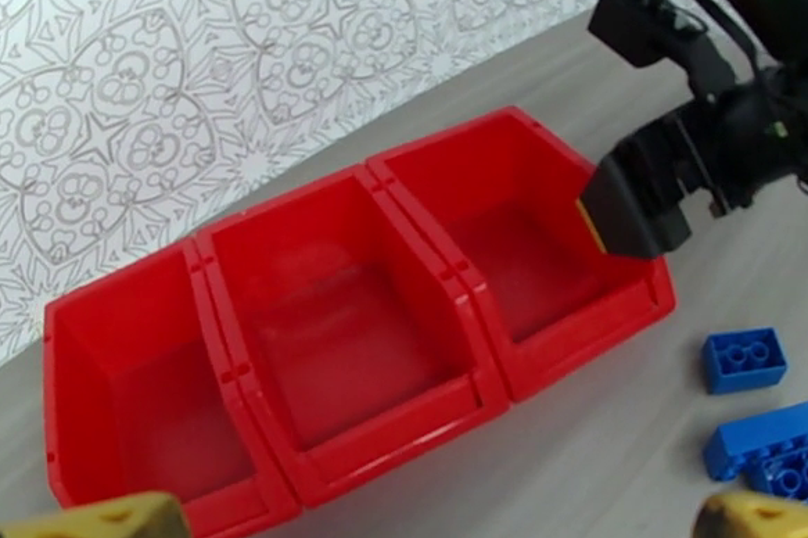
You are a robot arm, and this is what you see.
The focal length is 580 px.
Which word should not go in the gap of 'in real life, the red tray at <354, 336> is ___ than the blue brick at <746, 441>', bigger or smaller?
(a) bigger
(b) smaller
b
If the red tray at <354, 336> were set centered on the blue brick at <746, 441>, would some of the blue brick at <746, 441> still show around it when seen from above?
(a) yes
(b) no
b
